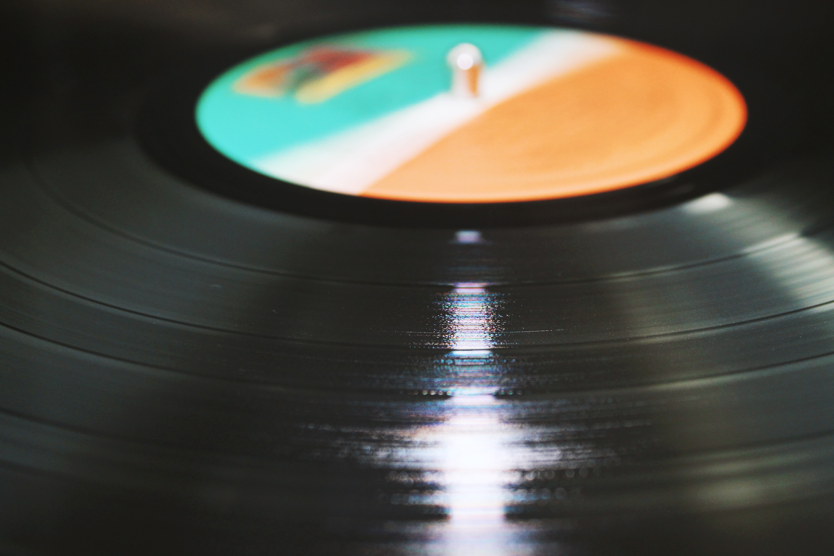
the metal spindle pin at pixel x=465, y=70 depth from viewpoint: 9 inches
